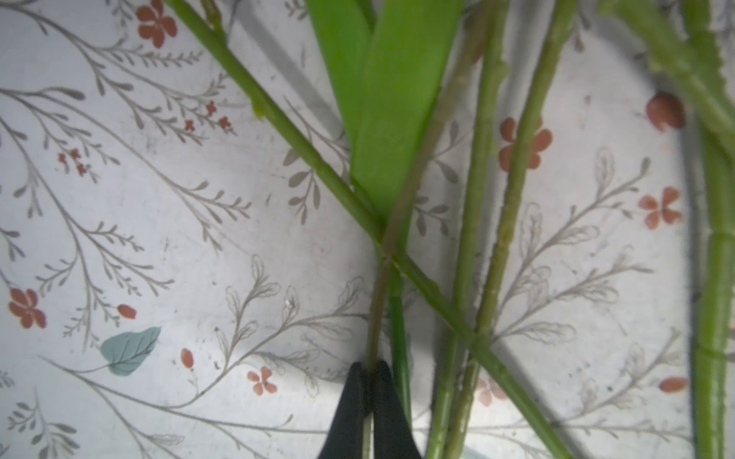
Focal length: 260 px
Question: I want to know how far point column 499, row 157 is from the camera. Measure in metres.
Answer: That's 0.081 m.

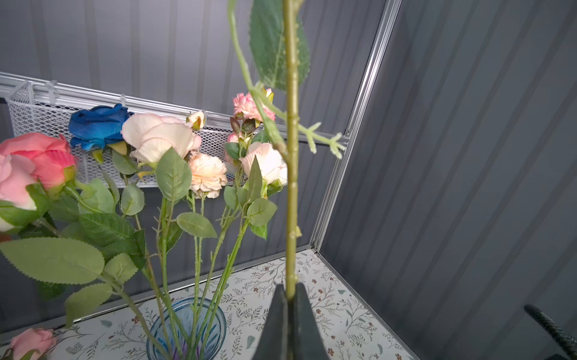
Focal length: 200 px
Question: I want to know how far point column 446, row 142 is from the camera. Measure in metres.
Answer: That's 0.540 m.

